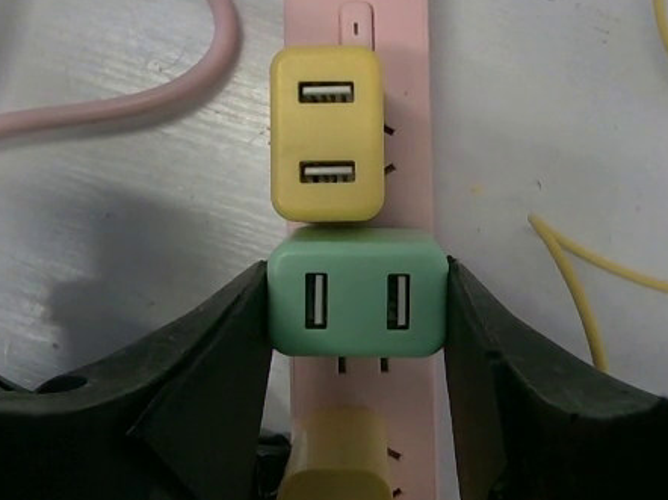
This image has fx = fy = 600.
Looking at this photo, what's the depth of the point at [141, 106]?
Approximately 19.7 cm.
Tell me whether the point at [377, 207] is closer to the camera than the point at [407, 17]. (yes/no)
Yes.
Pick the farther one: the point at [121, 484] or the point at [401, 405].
The point at [401, 405].
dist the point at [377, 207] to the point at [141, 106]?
Approximately 10.9 cm.
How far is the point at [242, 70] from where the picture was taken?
Approximately 20.1 cm.
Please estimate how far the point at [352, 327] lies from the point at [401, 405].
Approximately 5.7 cm.
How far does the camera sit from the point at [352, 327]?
Approximately 12.8 cm.
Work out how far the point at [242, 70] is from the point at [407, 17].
Approximately 6.3 cm.
